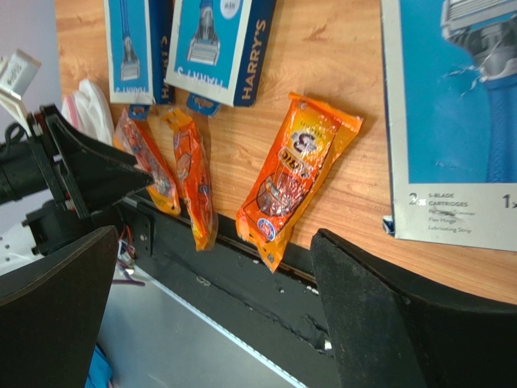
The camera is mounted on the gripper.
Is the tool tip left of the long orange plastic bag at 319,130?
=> yes
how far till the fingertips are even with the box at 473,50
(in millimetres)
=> 116 millimetres
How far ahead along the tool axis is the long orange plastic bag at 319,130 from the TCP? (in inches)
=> 5.9 inches
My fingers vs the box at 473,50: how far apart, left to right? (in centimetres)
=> right 15.6 centimetres
